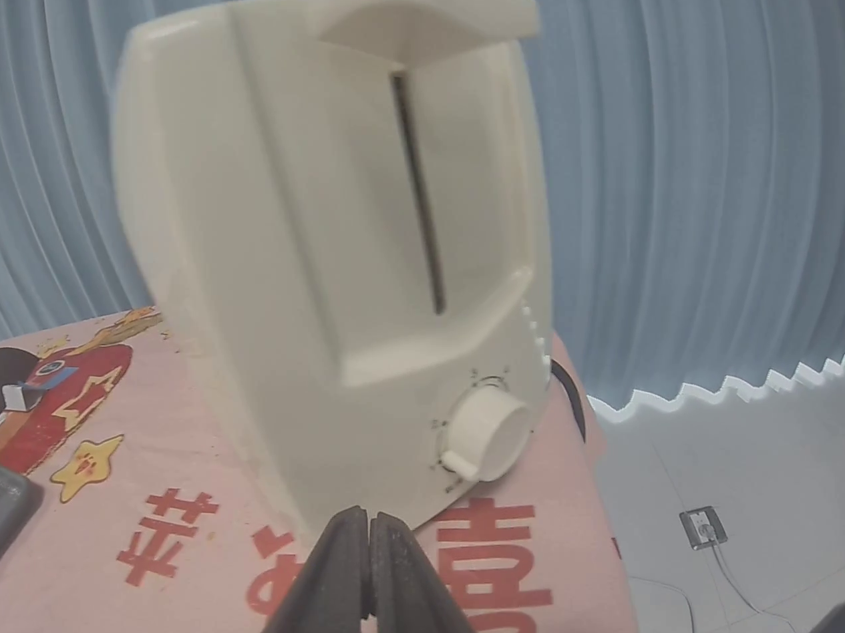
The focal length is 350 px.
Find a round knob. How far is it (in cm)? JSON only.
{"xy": [481, 434], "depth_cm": 9.6}
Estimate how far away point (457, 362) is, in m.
0.096
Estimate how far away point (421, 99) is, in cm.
7.3
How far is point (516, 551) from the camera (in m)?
0.106
